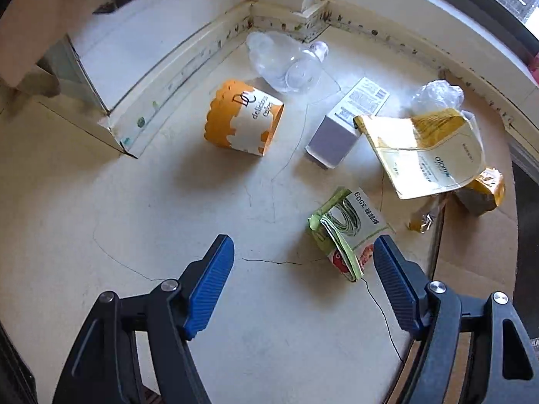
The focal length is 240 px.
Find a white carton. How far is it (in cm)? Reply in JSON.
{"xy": [346, 127], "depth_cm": 19.8}
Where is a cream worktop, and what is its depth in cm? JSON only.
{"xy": [121, 225], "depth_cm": 16.1}
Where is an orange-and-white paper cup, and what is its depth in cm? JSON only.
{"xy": [242, 120], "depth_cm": 17.0}
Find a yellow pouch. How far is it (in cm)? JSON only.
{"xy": [425, 148], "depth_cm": 19.4}
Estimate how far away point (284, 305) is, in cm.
16.1
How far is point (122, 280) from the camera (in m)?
0.142
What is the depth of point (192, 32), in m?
0.219
